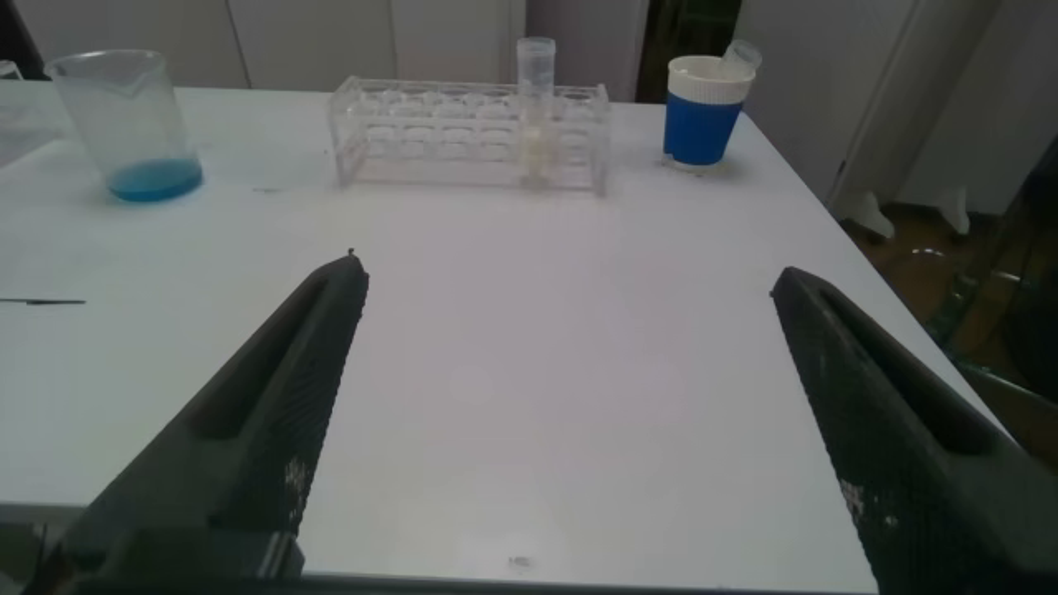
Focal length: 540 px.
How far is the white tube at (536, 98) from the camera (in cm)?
44.3
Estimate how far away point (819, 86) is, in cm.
144.9
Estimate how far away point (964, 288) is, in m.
1.025
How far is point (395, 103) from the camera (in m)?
0.473
